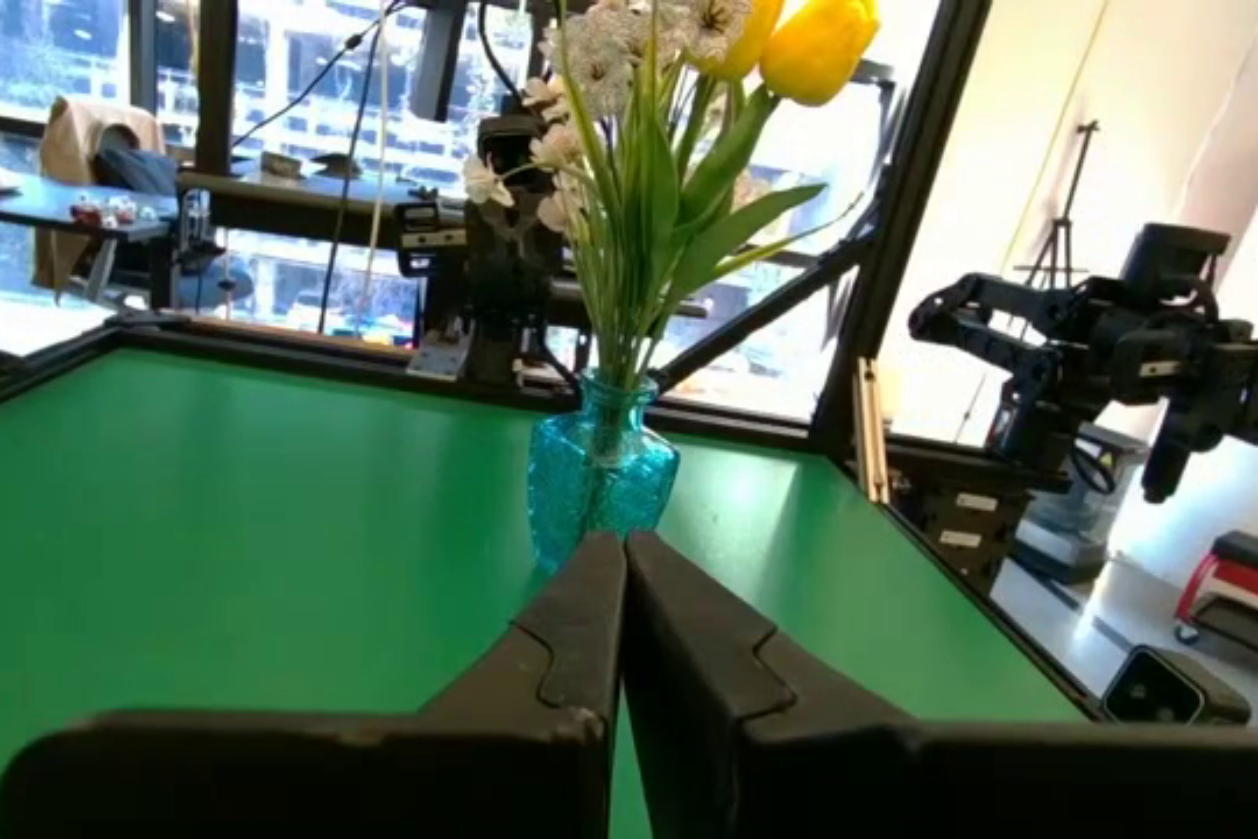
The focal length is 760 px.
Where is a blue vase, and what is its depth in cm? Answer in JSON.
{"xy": [602, 464], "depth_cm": 43.2}
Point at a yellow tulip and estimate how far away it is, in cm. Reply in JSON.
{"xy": [818, 43], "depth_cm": 30.1}
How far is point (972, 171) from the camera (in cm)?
320.1
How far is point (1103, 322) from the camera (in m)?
0.714
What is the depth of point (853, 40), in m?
0.301
